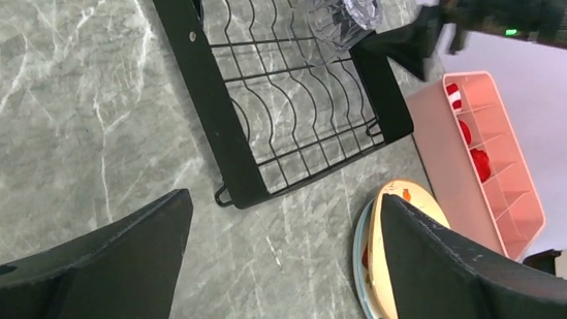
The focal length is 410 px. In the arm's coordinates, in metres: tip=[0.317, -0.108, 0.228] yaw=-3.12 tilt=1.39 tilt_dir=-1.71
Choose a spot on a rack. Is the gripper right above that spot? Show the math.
Rack: pixel (285, 122)
Spot straight below the gripper: (103, 271)
Error right in the image: about 0.163 m
Error up in the image: about 0.190 m
Image right, in the arm's axes = (cos(yaw), sin(yaw)) = (cos(-3.12), sin(-3.12)) = (-1.000, -0.022)
Image up, in the arm's axes = (-sin(yaw), cos(yaw)) = (0.022, -1.000)
Move = error right * image right + error up * image up = 0.163 * (-1.000, -0.022) + 0.190 * (0.022, -1.000) = (-0.159, -0.194) m
Goal = tip + move = (0.317, -0.108) + (-0.159, -0.194) = (0.158, -0.302) m
Length of the move = sqrt((-0.159)^2 + (-0.194)^2) = 0.251 m
Lined up (within 0.02 m)? 0.251 >= 0.02, so no
